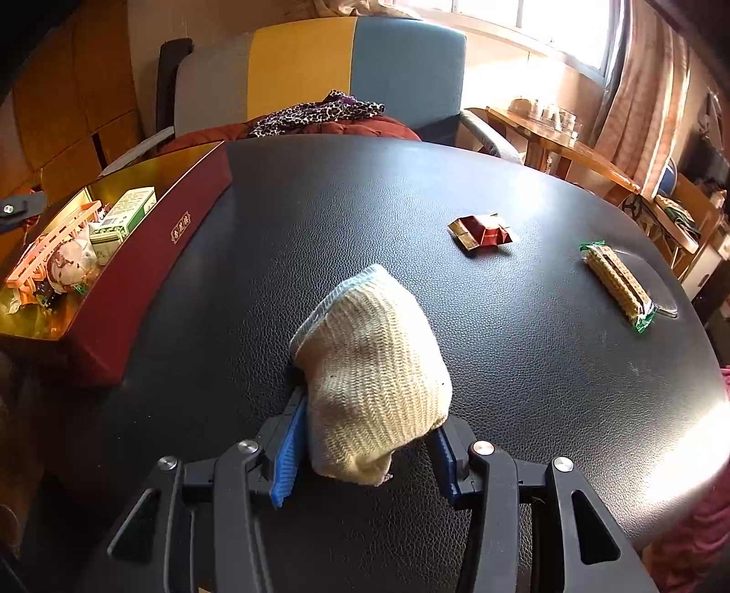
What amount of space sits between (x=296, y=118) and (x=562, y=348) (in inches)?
28.25

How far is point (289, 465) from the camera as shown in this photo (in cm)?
8.2

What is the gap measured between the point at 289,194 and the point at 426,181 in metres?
0.16

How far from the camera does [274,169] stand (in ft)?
1.00

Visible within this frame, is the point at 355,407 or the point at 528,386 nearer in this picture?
the point at 355,407

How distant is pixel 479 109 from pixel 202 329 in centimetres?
135.1

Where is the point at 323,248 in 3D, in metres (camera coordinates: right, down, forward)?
(-0.031, -0.054, 0.207)

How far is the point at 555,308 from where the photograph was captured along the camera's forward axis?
0.602ft

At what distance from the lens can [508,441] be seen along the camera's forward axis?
0.12 m

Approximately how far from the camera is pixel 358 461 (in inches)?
3.40

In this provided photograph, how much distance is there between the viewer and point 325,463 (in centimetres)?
8.7

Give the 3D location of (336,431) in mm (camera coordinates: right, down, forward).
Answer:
(-9, 36, 86)

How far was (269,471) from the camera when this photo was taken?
0.07 meters

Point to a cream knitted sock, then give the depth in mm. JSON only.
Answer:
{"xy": [369, 365], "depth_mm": 90}

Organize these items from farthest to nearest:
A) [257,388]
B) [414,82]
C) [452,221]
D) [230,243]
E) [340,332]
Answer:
[414,82] > [452,221] > [230,243] > [257,388] > [340,332]

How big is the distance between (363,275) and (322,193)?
0.19m

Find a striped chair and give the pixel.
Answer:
(319, 68)

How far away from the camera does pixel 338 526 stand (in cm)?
9.8

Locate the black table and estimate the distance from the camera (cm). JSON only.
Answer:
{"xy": [456, 365], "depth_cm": 15.1}

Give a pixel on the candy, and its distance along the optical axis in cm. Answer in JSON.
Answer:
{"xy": [481, 230], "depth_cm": 20.9}

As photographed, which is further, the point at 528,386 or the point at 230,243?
the point at 230,243
